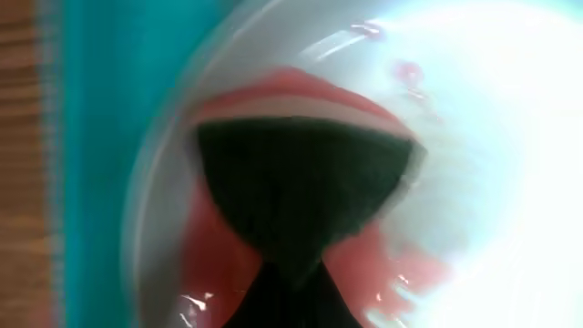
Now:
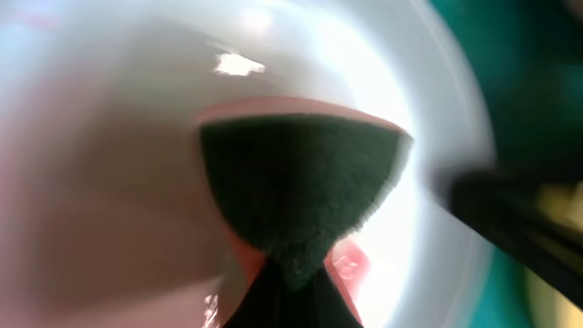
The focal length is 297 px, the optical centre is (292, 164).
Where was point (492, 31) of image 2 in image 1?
out of view
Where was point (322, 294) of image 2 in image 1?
on the gripper
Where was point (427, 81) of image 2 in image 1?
out of view
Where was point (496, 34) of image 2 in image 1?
out of view
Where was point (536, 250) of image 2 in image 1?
out of view
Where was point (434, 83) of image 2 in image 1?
out of view
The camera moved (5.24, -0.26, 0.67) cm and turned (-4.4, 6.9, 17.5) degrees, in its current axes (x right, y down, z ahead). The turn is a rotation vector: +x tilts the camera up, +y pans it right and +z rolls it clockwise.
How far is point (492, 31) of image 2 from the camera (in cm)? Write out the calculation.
Same point in image 1: out of view, so can't triangulate
Estimated depth ≈ 11.2 cm
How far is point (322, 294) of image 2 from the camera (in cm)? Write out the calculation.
Same point in image 1: it moves with the camera, so can't triangulate
Estimated depth ≈ 6.7 cm
